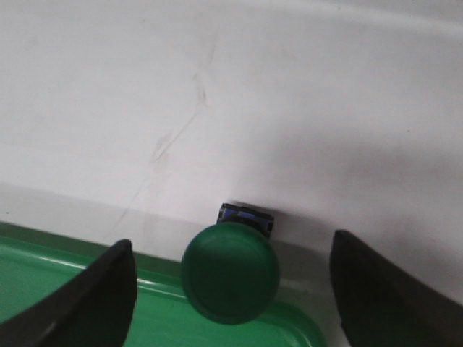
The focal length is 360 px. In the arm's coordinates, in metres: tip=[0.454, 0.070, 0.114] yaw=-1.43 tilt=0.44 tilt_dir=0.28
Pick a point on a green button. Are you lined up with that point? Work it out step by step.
Green button: at (230, 272)
Where the gripper would land: (242, 250)
Offset right in the picture ≈ -0.005 m
Offset up in the picture ≈ -0.008 m
Picture right, in the arm's axes = (cos(yaw), sin(yaw)) = (cos(-1.43), sin(-1.43)) = (0.140, -0.990)
Picture up, in the arm's axes = (-sin(yaw), cos(yaw)) = (0.990, 0.140)
Move = offset right · picture right + offset up · picture up = -0.005 · (0.140, -0.990) + (-0.008) · (0.990, 0.140) = (-0.009, 0.004) m
New position = tip + move = (0.454, 0.070) + (-0.009, 0.004) = (0.445, 0.074) m
Length of the move = √((-0.009)² + 0.004²) = 0.010 m
Lined up (within 0.02 m)? 0.010 < 0.02, so yes
